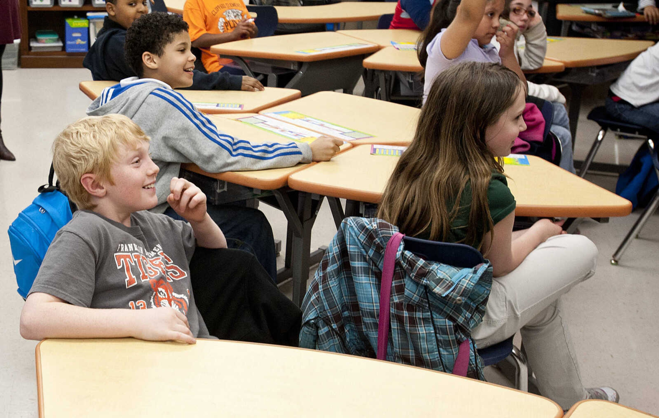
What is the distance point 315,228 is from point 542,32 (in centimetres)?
142

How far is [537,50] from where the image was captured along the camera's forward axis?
3061 mm

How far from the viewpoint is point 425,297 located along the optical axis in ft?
4.10

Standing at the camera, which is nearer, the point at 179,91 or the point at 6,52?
the point at 179,91

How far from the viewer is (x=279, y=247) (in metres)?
2.77

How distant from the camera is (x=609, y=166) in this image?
12.5 feet

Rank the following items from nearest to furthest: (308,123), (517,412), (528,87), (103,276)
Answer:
(517,412) < (103,276) < (308,123) < (528,87)

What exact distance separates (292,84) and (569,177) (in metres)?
1.73

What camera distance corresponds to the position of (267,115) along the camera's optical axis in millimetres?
2314

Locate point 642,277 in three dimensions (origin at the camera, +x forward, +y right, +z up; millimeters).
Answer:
(2701, 1316, -289)

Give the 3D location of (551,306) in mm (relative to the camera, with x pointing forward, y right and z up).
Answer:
(1590, 548, -242)

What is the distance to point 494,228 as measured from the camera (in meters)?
1.37

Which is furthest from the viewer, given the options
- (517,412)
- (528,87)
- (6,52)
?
(6,52)

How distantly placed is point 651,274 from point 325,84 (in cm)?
184

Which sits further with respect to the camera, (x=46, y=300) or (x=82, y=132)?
(x=82, y=132)

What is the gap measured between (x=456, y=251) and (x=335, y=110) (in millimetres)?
1328

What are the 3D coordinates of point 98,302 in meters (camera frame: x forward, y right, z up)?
(1.18, -0.43, -0.17)

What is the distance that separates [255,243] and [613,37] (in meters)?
3.66

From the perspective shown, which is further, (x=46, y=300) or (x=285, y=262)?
(x=285, y=262)

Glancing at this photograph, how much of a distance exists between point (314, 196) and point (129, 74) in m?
1.18

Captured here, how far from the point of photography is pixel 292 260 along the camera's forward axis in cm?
259

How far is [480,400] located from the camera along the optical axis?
90 centimetres

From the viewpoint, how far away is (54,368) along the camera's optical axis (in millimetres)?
908
